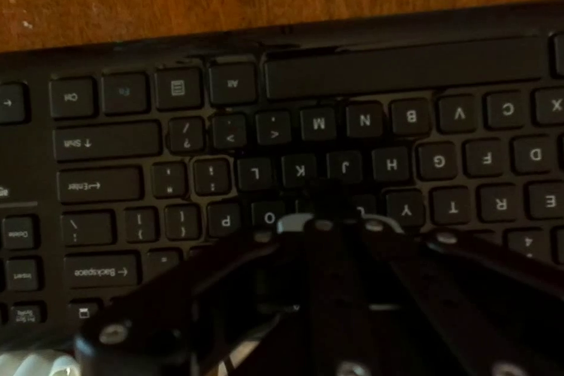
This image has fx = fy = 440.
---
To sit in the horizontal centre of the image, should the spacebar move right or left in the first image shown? Left.
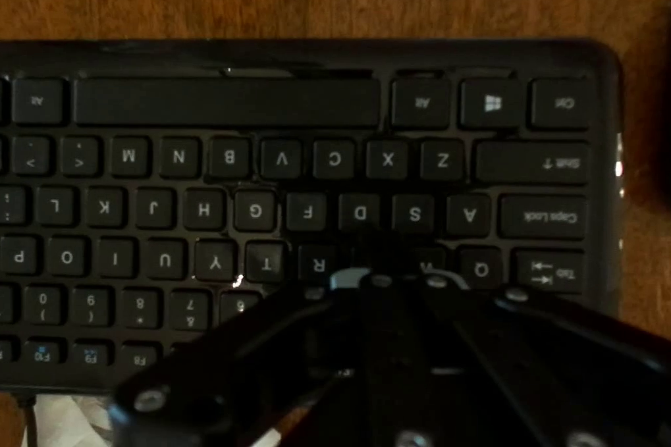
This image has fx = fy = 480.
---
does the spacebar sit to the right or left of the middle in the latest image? Left.
